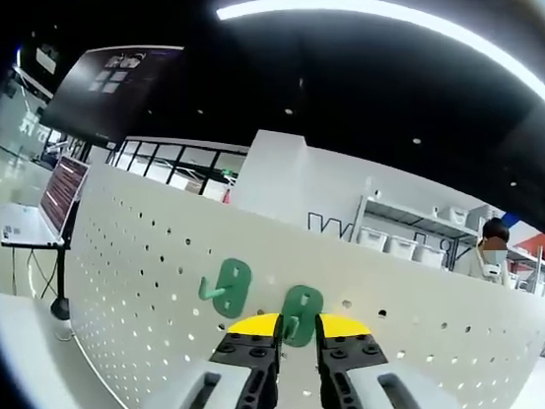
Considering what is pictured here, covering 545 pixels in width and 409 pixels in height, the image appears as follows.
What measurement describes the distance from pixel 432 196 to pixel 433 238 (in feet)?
1.906

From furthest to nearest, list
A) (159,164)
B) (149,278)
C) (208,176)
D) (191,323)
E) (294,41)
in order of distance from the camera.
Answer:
(159,164)
(208,176)
(294,41)
(149,278)
(191,323)

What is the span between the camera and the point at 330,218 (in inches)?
101.64

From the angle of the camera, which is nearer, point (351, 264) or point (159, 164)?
point (351, 264)

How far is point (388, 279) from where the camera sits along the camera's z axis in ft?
0.356

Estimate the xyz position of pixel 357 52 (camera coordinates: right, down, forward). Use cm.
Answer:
(72.5, -143.1, 143.9)

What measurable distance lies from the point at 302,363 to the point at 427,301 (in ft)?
0.306

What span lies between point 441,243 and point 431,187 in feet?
2.644

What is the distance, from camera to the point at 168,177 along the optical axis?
4.281 m

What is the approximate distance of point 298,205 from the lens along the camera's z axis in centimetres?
272.2

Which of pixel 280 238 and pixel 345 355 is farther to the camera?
pixel 280 238

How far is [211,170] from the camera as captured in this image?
3985 mm

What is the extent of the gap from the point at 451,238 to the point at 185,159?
5.083 m

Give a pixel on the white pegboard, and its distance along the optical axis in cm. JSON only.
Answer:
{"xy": [146, 270], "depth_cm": 16.5}

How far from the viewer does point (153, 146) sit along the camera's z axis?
4.765 metres

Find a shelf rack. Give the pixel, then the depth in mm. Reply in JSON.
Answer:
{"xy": [408, 216], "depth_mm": 1936}

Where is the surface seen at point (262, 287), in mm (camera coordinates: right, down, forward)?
(-7, 54, 130)

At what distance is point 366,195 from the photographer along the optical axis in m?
1.922

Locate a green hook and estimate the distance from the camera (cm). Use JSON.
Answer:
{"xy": [301, 314], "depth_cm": 11.6}

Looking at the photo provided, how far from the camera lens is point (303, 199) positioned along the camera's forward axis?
8.974ft
